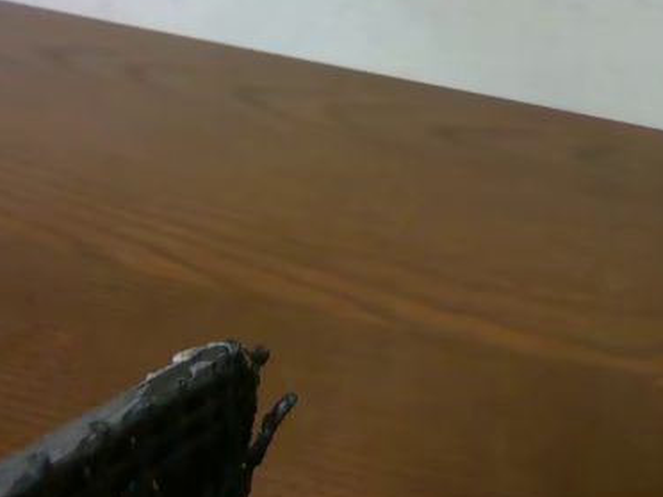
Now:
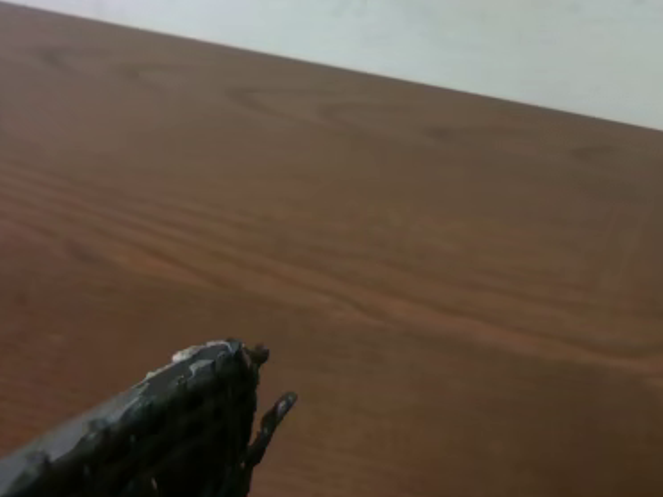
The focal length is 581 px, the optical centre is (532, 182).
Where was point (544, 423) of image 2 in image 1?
[548, 422]
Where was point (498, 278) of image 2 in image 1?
[502, 278]
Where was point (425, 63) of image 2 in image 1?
[428, 63]
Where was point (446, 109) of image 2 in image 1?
[450, 109]
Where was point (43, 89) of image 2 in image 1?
[49, 89]
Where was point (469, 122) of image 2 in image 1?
[473, 121]
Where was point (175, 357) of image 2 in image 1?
[176, 358]
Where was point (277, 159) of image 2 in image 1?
[281, 158]
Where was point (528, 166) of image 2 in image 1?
[532, 166]
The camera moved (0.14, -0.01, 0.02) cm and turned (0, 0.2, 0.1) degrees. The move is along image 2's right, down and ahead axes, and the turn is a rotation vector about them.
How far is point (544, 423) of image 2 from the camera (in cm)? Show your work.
Match in image 1: (548, 422)
Lens distortion: small
With the camera's turn undone = (548, 422) rotated by (0, -0.2, -0.1) degrees = (546, 422)
Disparity in x = 546 - 544 = 2 px, too small to triangulate
Depth by eye ~ 28.1 cm
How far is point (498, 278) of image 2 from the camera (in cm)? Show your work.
Match in image 1: (502, 278)
Lens distortion: small
With the camera's turn undone = (502, 278) rotated by (0, -0.2, -0.1) degrees = (500, 278)
Disparity in x = 500 - 498 = 2 px, too small to triangulate
Depth by eye ~ 36.9 cm
